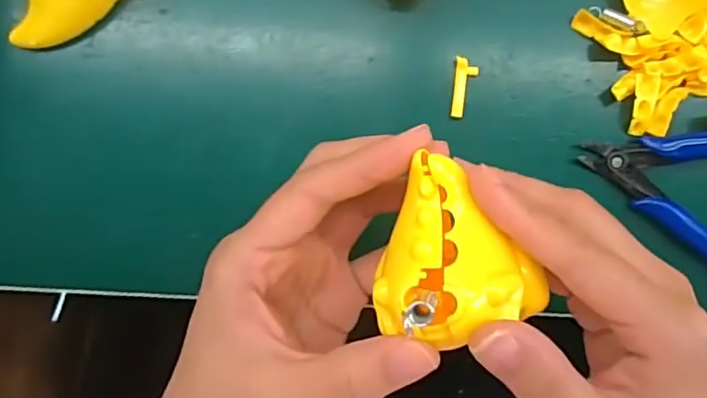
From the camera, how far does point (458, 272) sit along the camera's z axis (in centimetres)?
18.0

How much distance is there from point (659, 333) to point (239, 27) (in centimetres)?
21.8

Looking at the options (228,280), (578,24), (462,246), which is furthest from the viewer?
(578,24)

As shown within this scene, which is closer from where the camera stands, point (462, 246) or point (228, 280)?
point (462, 246)

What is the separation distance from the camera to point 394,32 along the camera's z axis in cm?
28.1

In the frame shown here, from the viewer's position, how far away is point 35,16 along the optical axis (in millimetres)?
277

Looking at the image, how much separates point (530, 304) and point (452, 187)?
4.6cm

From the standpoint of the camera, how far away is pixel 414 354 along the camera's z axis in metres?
0.182

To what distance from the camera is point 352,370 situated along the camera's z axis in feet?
0.597

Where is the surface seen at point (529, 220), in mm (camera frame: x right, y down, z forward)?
(55, 7, 180)

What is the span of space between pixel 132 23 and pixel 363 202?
0.141 m

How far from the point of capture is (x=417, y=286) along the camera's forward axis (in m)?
0.179

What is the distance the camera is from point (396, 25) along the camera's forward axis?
28.2 centimetres

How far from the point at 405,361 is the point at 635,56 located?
186mm

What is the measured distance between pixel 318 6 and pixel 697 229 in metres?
0.210

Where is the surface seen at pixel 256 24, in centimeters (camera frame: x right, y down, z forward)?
(-4.5, -8.4, 28.1)

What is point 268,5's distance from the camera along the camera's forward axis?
0.922ft

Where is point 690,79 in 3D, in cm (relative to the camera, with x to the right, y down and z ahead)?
(16.4, -5.8, 26.3)

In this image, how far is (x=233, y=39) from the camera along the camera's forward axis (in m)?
0.280

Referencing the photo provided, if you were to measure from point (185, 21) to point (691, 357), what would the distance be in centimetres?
24.8

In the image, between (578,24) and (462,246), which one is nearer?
(462,246)

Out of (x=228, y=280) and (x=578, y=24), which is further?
(x=578, y=24)

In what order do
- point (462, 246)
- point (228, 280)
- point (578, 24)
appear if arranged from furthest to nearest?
1. point (578, 24)
2. point (228, 280)
3. point (462, 246)
